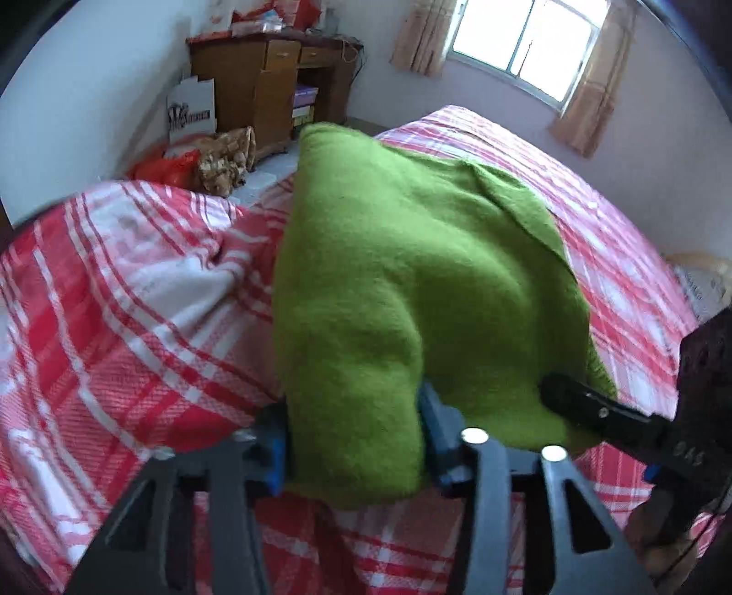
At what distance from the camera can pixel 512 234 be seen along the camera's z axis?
15.7cm

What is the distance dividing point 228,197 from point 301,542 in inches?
51.72

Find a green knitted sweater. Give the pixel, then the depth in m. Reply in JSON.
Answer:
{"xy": [393, 274], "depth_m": 0.102}

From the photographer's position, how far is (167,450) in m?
0.06

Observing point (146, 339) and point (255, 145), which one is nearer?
point (146, 339)

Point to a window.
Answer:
(525, 41)

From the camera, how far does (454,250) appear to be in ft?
0.41

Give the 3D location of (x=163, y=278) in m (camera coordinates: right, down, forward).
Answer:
(-0.101, -0.017, 0.120)

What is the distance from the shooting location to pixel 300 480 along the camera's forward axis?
0.252ft

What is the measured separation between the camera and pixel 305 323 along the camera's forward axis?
0.284 feet

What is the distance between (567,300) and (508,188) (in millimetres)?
116

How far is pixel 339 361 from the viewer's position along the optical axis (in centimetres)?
8.2

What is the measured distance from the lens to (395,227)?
0.386ft

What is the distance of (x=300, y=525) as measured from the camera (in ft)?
0.28

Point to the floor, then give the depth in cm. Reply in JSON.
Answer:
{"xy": [261, 180], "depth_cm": 123.3}

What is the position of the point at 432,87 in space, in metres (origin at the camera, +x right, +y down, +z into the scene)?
(0.542, -1.625, 1.504)

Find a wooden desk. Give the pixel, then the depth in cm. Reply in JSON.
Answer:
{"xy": [274, 82], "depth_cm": 99.4}

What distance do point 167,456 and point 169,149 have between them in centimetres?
159.5

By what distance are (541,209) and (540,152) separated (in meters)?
1.13

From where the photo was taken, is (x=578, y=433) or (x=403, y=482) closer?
(x=403, y=482)

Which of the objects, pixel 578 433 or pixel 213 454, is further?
pixel 578 433
